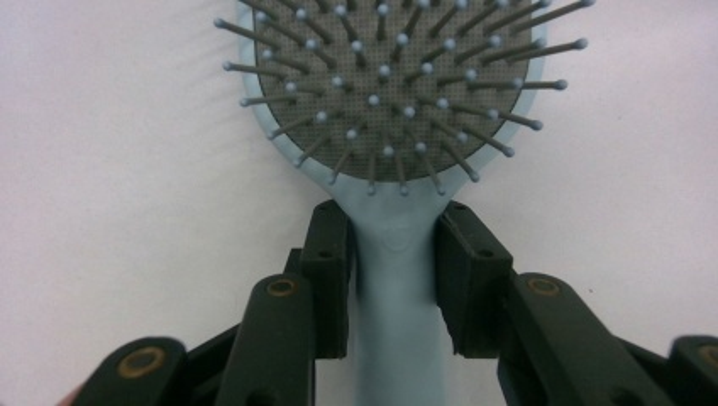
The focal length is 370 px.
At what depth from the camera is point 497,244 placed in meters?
0.08

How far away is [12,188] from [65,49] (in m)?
0.04

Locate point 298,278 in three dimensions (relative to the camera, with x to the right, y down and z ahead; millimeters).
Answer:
(-12, 15, 71)

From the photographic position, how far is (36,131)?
108 millimetres

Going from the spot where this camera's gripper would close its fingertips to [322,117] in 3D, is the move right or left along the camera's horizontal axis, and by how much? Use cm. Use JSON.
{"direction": "left", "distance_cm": 1.7}

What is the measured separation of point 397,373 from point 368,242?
0.107ft

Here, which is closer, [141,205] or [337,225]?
[337,225]

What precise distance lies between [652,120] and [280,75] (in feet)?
0.37

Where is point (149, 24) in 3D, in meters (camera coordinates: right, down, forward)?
(-0.059, -0.051, 0.103)

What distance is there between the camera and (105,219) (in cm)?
11.3

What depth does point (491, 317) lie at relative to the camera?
74mm

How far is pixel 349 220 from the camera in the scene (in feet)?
0.29

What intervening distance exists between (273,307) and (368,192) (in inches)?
1.27

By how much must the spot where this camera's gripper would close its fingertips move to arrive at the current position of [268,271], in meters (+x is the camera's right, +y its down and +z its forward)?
(-0.038, 0.014, 0.003)

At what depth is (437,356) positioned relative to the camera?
93 mm

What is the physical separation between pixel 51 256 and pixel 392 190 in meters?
0.11

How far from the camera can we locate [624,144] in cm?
11.2

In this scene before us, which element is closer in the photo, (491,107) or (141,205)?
(491,107)

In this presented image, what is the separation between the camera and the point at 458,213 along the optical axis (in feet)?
0.29

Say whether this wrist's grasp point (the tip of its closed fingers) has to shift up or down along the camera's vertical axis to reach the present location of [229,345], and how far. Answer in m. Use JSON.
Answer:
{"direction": "down", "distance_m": 0.018}

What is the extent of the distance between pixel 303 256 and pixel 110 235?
3.07 inches

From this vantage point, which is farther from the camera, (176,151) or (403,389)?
(176,151)

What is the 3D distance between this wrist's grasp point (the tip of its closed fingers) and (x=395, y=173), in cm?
3.3

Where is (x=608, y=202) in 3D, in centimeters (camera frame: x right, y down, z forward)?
(7.9, 0.0, 11.5)

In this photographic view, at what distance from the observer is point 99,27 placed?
10.3 centimetres
